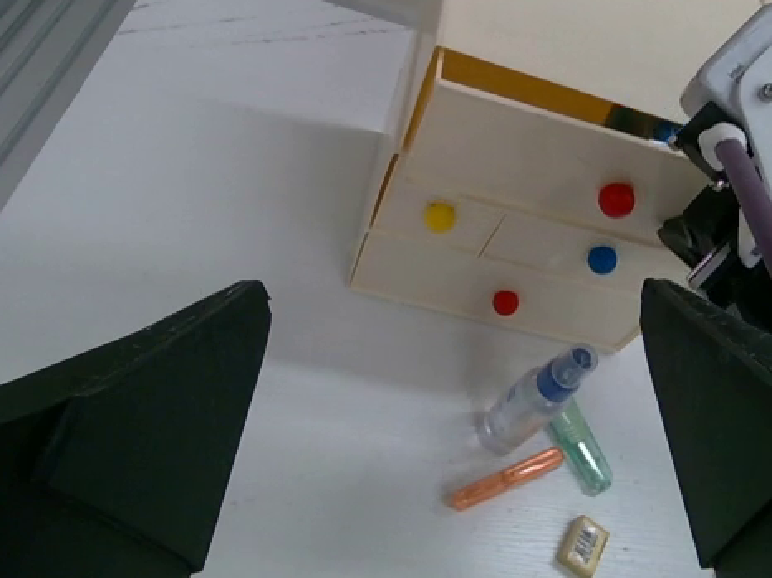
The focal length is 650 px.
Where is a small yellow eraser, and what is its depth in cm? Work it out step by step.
Pixel: (582, 545)
Endpoints: (571, 572), (594, 522)
Apparent span = sqrt((594 - 571)^2 + (572 - 522)^2) = 55 px
Actual span ≈ 3.4 cm
Distance from the camera = focal length * actual span / apparent span = 650 * 3.4 / 55 = 40.2 cm
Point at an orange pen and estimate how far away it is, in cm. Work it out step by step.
Pixel: (504, 477)
Endpoints: (447, 505), (562, 454)
Apparent span = sqrt((562 - 447)^2 + (505 - 454)^2) = 126 px
Actual span ≈ 8.7 cm
Distance from the camera = focal length * actual span / apparent span = 650 * 8.7 / 126 = 44.9 cm
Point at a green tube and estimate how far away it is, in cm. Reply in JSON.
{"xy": [579, 449], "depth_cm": 46.5}
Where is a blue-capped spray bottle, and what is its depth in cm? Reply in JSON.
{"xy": [535, 399], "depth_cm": 38.8}
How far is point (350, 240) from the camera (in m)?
0.510
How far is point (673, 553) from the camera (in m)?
0.452
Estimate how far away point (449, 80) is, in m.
0.313
